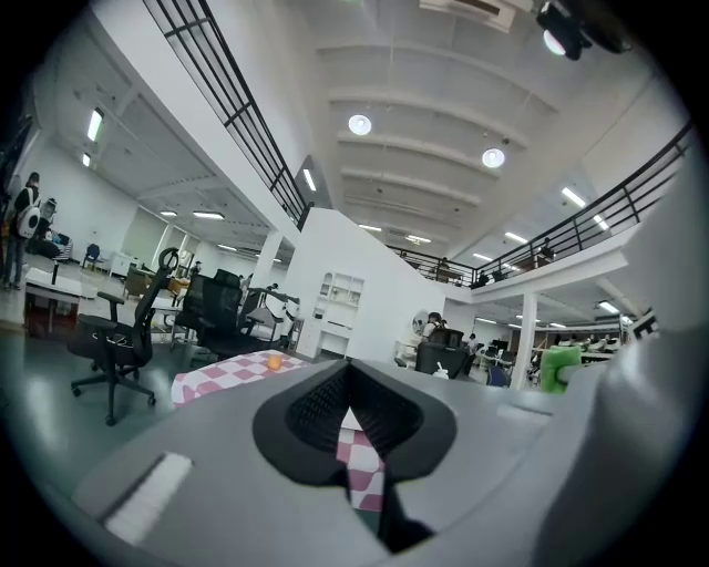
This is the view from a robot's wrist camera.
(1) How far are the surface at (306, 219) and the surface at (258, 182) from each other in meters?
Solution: 2.05 m
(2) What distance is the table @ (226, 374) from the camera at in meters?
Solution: 0.47 m
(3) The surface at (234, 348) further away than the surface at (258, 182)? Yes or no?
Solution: no
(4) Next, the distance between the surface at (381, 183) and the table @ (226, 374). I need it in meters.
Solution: 7.00 m
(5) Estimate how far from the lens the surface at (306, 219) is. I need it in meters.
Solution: 4.38 m
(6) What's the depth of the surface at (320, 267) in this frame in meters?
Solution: 3.99 m
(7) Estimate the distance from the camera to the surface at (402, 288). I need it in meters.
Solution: 3.77 m
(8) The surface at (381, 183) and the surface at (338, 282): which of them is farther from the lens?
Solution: the surface at (381, 183)
